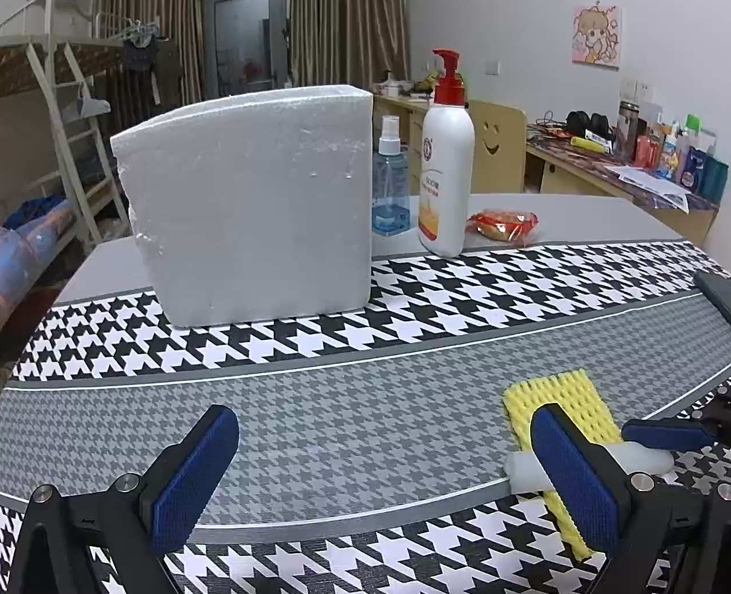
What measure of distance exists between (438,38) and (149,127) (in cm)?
312.5

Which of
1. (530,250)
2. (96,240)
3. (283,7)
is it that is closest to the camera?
(530,250)

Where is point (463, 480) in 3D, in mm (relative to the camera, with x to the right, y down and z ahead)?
(50, 95, 160)

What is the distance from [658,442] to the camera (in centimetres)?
13.4

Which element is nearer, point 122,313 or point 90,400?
point 90,400

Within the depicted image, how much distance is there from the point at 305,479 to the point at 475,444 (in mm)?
94

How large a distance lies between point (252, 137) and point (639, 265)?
42.7cm

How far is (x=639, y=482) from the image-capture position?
0.059 m

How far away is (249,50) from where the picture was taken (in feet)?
9.403

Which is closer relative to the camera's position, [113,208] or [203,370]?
[203,370]

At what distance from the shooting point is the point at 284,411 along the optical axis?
20.0 centimetres

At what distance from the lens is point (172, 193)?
0.196 meters

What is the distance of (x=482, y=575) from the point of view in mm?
117

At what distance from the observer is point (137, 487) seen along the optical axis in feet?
0.204

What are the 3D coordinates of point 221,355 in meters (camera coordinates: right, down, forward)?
(-0.105, 0.042, 0.239)

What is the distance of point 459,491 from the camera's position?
0.155 metres

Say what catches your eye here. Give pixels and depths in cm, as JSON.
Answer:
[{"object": "white styrofoam box", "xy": [254, 202], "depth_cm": 21.1}, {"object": "blue spray bottle", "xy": [390, 185], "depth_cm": 35.6}, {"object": "red snack packet", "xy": [505, 224], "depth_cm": 36.1}, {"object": "white pump bottle", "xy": [446, 162], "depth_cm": 28.7}]

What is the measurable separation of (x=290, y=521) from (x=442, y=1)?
3286mm
